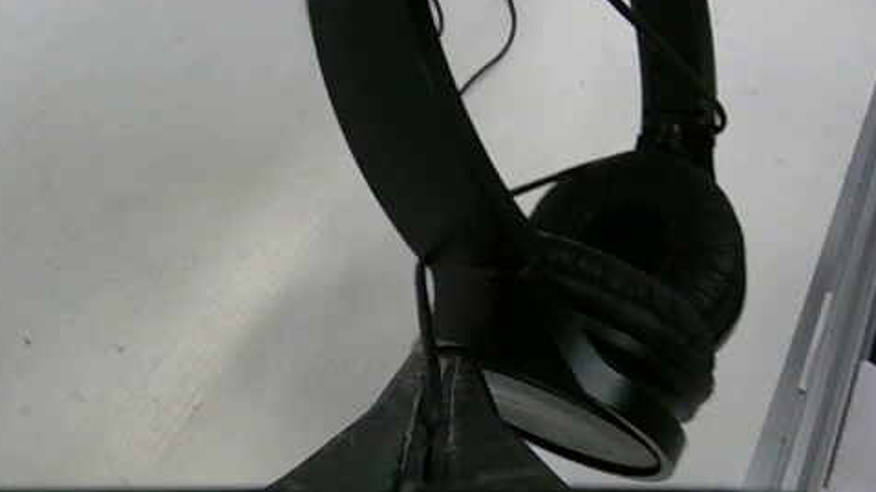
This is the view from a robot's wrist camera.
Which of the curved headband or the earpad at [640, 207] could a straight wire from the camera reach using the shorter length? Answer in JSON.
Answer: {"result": "the curved headband"}
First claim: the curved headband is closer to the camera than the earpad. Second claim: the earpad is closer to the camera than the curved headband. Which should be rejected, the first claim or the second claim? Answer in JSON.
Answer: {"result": "the second claim"}
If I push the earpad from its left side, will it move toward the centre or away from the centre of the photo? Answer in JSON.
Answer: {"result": "away from the centre"}
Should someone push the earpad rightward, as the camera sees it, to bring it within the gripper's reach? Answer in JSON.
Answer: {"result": "no"}
